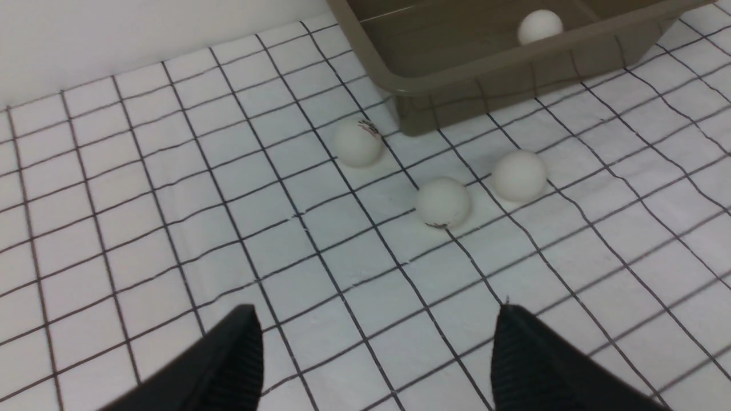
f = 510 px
Report the depth value at the table tennis ball @ (358, 143). [centimetres] Roughly is fine. Number only. 41
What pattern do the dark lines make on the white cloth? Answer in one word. Grid
Can you tell how far the spot at pixel (396, 356) is from the camera (centimetres)? Roughly is fine. Number only. 35
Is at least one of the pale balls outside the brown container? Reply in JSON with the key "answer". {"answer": "yes"}
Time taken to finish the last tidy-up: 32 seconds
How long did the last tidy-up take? The last tidy-up took 32 seconds.
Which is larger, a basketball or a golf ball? A basketball is larger than a golf ball.
how far is it the table tennis ball @ (358, 143) to the box @ (485, 94)
[centimetres] Roughly is fine. Number only. 11
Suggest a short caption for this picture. Pale balls beside a brown container
